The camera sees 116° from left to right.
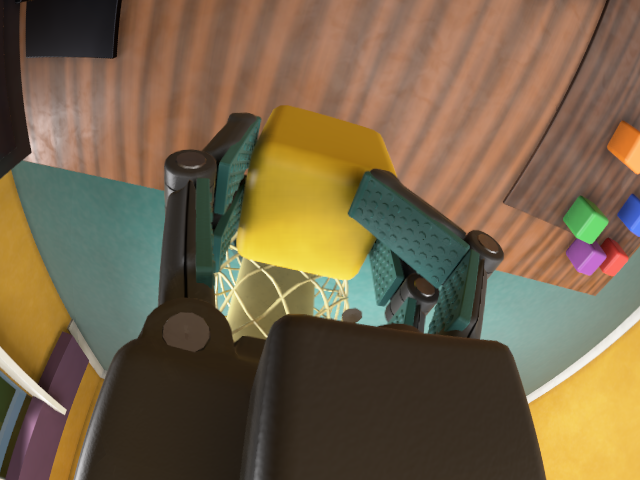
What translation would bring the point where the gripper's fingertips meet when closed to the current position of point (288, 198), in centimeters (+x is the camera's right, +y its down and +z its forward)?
(-1.2, 0.0, -0.7)

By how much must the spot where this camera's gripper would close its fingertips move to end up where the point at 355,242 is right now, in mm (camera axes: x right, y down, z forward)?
(17, 18, 8)

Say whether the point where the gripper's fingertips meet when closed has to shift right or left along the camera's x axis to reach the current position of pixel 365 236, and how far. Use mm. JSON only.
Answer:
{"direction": "right", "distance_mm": 21}

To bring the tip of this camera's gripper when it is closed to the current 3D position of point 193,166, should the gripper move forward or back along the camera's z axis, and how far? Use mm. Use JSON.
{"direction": "back", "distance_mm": 53}

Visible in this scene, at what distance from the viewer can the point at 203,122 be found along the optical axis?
412 millimetres

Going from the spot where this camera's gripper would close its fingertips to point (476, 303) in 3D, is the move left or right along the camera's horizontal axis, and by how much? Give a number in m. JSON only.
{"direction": "right", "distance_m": 0.042}

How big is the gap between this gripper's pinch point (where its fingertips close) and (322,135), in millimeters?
30

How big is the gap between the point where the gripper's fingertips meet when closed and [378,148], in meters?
0.041

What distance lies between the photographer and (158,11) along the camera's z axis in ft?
0.987

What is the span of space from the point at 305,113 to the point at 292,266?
78mm

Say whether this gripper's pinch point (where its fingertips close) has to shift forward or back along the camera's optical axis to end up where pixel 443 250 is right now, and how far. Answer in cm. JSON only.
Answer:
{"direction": "back", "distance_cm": 3.6}

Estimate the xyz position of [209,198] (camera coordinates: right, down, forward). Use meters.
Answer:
(-0.028, -0.011, 0.077)

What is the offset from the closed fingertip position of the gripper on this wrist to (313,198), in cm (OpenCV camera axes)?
(-0.2, 0.0, -0.7)

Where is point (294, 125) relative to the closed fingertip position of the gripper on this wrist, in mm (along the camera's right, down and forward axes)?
(-11, -35, 3)

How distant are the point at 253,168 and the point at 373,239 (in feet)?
0.205

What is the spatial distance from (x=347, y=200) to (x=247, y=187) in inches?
1.65

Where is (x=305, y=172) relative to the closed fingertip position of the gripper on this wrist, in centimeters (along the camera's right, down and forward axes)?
(-0.5, -0.9, -1.4)

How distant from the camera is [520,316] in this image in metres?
1.973

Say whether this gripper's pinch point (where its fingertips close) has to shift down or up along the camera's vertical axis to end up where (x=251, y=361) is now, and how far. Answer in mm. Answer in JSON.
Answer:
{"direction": "down", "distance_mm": 37}

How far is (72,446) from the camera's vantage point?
2095 millimetres
